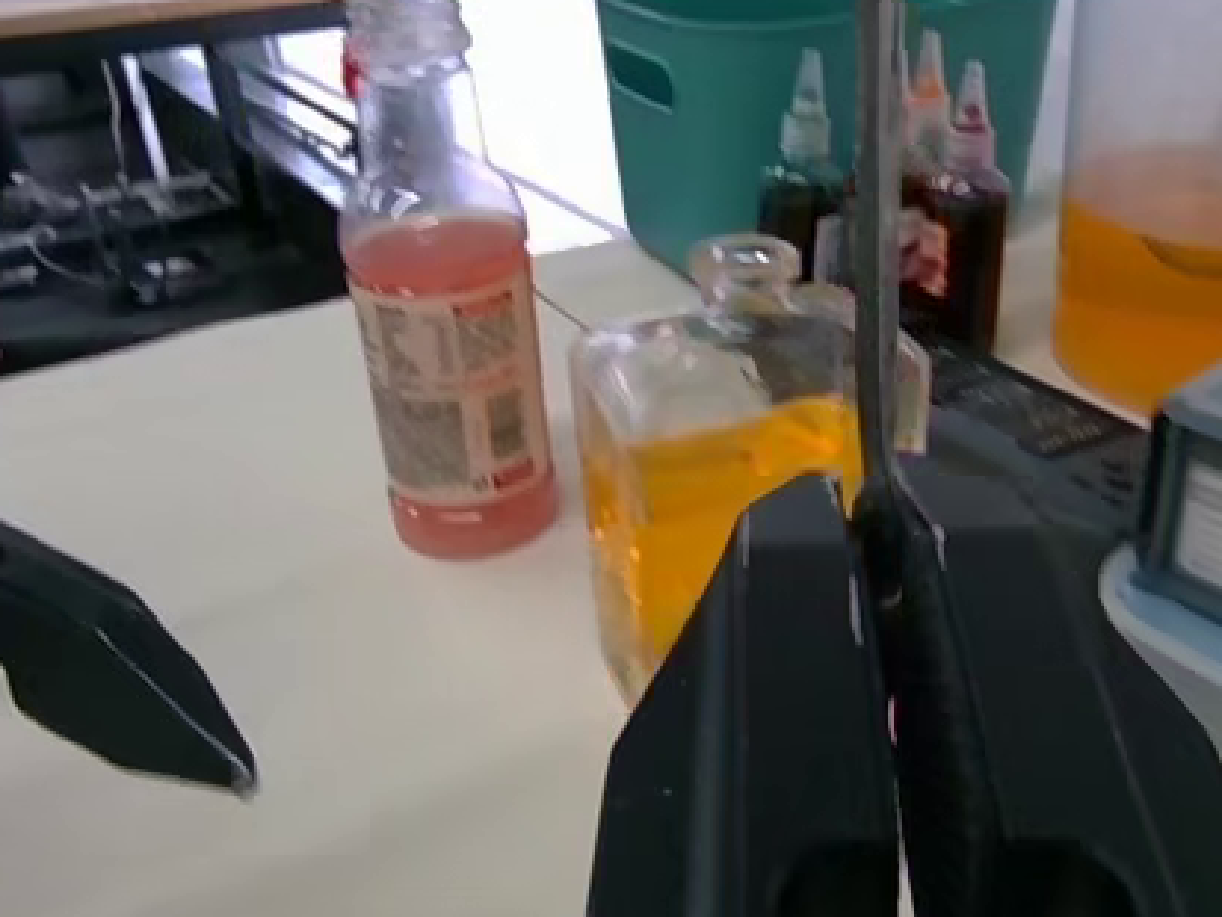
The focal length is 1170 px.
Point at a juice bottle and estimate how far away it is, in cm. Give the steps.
Position in the image: (436, 258)
Endpoints: (351, 285), (527, 260)
Apparent size = √((527 − 351)² + (285 − 260)²) = 178 px
Physical size ≈ 5.8 cm
Depth = focal length × physical size / apparent size = 1170 × 5.8 / 178 = 38.1 cm
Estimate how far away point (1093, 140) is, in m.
0.504
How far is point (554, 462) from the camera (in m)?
0.477
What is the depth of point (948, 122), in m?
0.546
